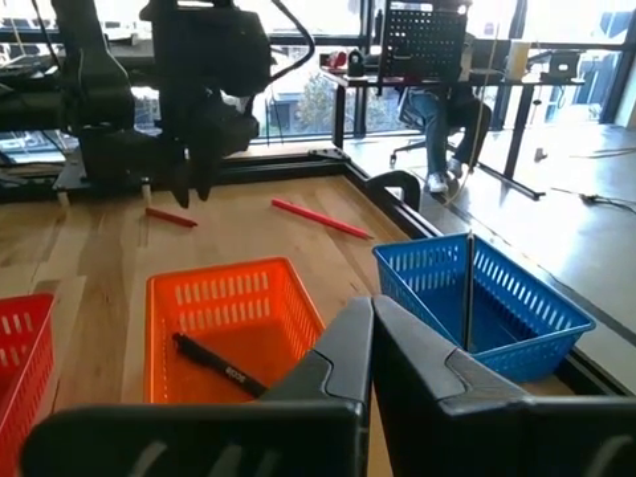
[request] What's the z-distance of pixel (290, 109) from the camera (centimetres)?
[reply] Pixel (290, 109) sits about 340.8 centimetres away.
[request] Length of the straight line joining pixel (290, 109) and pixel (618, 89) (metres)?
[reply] About 3.712 metres, straight-line.
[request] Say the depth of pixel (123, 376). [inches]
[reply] 12.8 inches.
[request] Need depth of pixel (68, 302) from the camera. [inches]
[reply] Roughly 16.0 inches from the viewpoint.
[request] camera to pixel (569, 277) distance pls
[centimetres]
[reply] It's about 200.4 centimetres away.
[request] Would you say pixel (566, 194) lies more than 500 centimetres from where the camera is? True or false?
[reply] false
